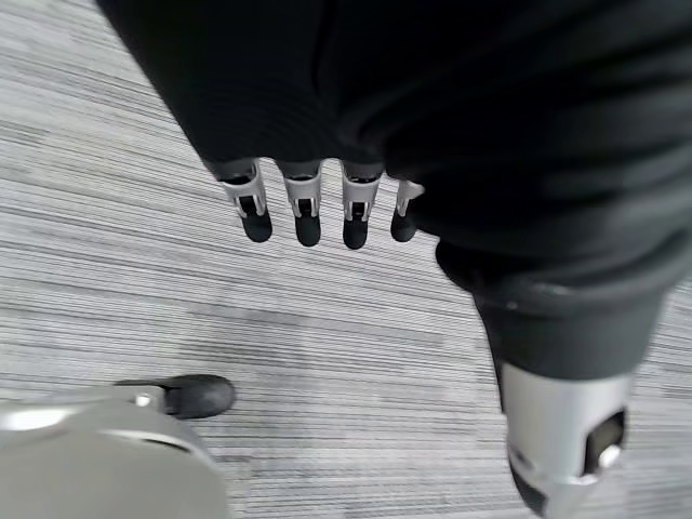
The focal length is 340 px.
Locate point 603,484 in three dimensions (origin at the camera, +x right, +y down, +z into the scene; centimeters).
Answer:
(64.7, 53.3, 88.2)

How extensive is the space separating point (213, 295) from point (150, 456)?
0.41 m

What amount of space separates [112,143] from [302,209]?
1.780 feet

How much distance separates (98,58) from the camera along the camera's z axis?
554 mm

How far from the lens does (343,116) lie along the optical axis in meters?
0.06

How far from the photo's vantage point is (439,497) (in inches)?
27.34

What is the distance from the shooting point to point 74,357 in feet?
1.60

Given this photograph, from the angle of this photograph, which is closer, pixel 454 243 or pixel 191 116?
pixel 454 243

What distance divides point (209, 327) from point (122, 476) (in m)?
0.41

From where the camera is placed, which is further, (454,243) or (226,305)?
(226,305)

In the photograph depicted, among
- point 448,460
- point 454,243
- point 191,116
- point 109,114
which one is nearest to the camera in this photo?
point 454,243

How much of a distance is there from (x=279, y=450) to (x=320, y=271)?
324mm

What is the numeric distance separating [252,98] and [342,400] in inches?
24.80

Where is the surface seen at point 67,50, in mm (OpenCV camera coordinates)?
(-458, -367, 537)

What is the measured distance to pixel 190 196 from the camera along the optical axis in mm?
578

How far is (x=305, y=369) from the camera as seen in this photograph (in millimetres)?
623

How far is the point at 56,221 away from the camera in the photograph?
501mm

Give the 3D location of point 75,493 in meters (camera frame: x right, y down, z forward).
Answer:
(-0.139, 0.107, 0.168)

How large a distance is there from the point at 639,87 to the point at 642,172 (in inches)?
0.49

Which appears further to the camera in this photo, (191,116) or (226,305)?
(226,305)

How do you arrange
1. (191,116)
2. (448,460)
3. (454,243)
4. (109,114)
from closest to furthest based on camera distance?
(454,243), (191,116), (109,114), (448,460)

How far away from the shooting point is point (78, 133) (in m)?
0.53

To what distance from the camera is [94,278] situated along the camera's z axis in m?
0.51
